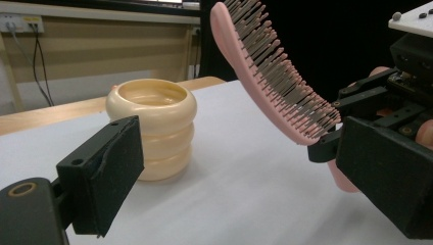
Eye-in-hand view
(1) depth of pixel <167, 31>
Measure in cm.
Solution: 168.9 cm
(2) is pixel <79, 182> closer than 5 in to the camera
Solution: yes
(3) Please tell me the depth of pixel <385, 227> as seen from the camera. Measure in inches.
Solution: 10.3 in
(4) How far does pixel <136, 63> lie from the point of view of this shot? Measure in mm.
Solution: 1631 mm
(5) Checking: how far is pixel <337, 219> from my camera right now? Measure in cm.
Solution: 26.2 cm
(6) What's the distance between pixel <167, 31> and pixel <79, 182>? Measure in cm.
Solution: 180.9 cm
